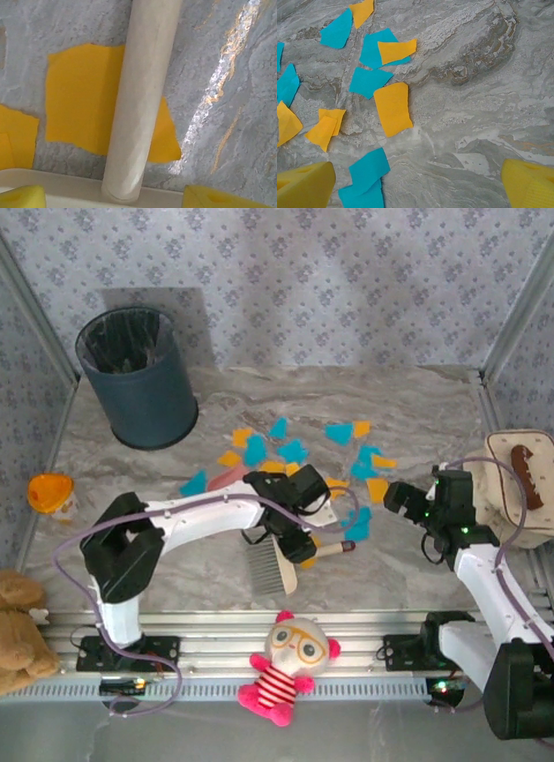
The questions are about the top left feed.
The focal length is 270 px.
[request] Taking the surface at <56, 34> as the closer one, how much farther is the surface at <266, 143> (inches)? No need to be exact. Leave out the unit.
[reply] 1
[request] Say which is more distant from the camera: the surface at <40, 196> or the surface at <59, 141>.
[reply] surface at <59, 141>
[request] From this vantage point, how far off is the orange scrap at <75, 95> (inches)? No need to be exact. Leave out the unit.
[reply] 5
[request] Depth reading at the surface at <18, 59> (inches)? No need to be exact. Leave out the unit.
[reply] 5
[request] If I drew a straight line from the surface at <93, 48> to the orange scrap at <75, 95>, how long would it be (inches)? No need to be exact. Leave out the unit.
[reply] 1
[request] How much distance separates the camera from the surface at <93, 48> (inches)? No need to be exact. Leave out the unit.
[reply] 5
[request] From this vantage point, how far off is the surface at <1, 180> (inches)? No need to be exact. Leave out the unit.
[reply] 5
